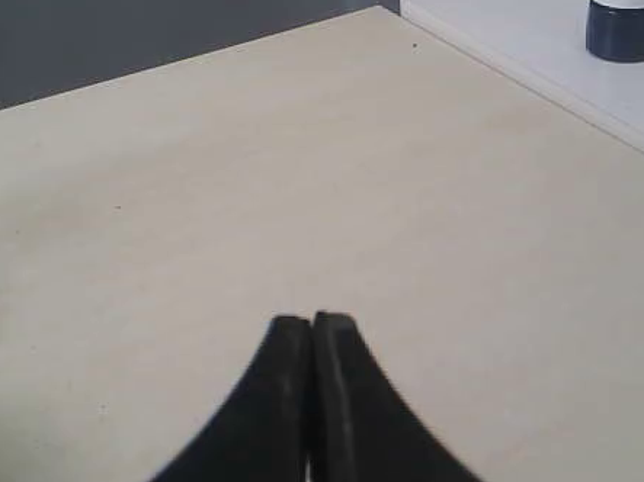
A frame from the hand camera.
Find the distance between the surface at (388,183) and the camera. (in inches) Roughly is fine. Digits only.
Answer:
18
depth of the dark jar
(in inches) Roughly is fine. Digits only. It may not be in the frame, in which case answer "n/a".
Answer:
20
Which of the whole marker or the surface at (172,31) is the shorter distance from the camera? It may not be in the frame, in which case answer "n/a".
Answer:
n/a
How far off is the surface at (173,312) from whoever took this picture? (in inches) Roughly is fine. Digits only.
Answer:
16
